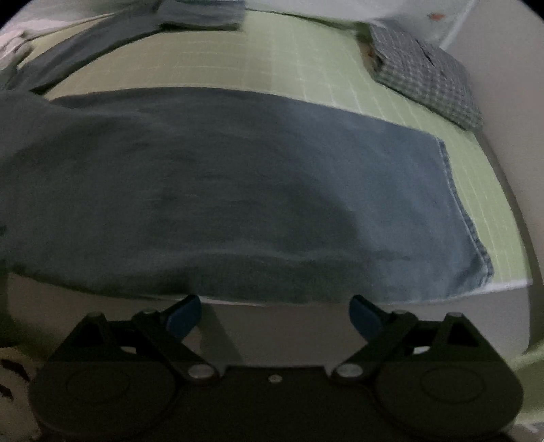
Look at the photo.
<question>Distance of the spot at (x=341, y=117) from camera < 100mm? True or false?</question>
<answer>False.</answer>
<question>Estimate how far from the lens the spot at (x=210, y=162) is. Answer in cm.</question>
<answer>The spot at (x=210, y=162) sits about 19.6cm away.</answer>
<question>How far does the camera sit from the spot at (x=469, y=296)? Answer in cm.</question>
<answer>That's 20.5cm.</answer>
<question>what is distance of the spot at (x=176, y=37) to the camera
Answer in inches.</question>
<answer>It's 11.7in away.</answer>
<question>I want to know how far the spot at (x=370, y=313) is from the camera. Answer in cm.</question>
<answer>The camera is 10.3cm from the spot at (x=370, y=313).</answer>
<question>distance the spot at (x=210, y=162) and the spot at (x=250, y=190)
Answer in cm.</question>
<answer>About 4.2cm apart.</answer>
